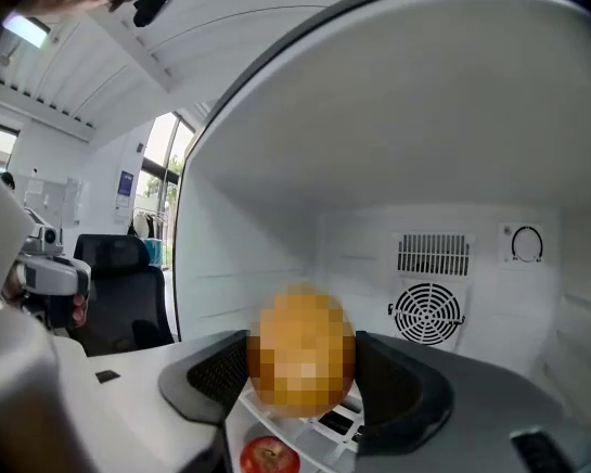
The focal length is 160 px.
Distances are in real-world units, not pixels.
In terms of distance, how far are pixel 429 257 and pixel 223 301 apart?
0.787ft

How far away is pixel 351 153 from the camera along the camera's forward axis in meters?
0.11

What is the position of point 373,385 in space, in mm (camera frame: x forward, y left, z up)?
(54, -36, -69)

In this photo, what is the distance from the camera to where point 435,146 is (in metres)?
0.08

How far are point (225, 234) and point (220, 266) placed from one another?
3.2 cm

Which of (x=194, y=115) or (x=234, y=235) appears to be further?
(x=194, y=115)

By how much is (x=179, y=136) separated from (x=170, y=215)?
2253 millimetres

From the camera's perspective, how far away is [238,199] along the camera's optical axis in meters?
0.17

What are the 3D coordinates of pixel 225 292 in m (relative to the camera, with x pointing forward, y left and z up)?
(0.160, 0.075, -0.058)

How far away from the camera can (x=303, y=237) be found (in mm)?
256

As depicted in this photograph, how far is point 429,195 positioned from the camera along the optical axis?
14.5cm

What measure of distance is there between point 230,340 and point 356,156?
0.461 ft

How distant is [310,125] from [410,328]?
0.778ft

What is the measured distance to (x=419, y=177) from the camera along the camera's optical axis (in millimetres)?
119

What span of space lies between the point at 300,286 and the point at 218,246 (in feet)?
0.48

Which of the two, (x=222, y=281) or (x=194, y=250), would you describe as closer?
(x=194, y=250)

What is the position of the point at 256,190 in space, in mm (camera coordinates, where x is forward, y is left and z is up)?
(171, 41, 49)

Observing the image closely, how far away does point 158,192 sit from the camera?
11.374ft

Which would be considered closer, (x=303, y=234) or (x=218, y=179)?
(x=218, y=179)

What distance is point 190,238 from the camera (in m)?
0.14

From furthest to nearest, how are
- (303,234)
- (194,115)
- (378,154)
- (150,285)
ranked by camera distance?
(194,115) > (150,285) > (303,234) > (378,154)

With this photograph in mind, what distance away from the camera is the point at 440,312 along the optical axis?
140 millimetres

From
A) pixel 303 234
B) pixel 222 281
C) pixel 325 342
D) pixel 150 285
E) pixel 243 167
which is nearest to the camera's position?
pixel 325 342
